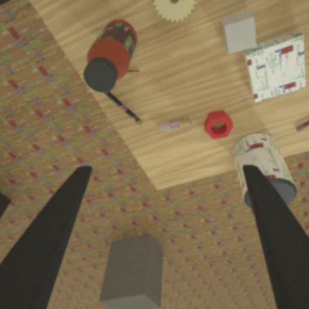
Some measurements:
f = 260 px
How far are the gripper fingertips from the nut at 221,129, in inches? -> 11.4 inches
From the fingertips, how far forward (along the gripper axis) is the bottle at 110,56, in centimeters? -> 14.9 centimeters
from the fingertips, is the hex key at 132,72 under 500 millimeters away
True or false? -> True
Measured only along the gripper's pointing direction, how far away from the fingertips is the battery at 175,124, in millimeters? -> 235 millimeters
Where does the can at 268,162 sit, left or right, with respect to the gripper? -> Right
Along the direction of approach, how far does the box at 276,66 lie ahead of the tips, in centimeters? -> 22.5 centimeters
